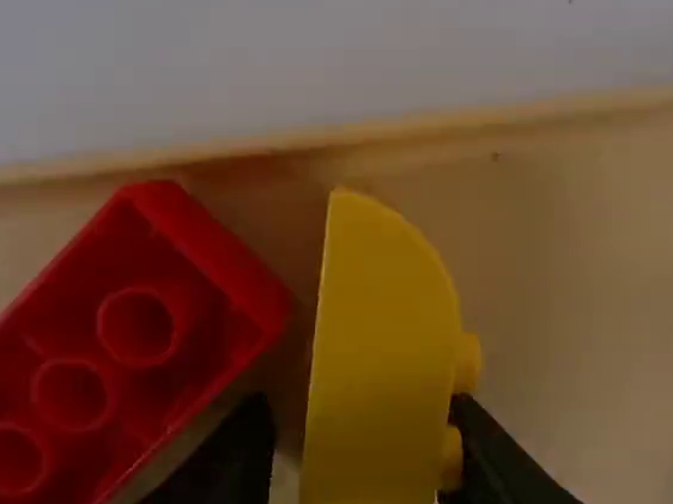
Prompt: If I'm facing the camera, should I look to my left or right of the curved yellow block at (379,371) to find the red brick at (129,346)?
Response: Right

Prompt: If the image were rotated by 180 degrees, would the red brick at (129,346) lie to the left or right of the curved yellow block at (379,371)?
Response: Right

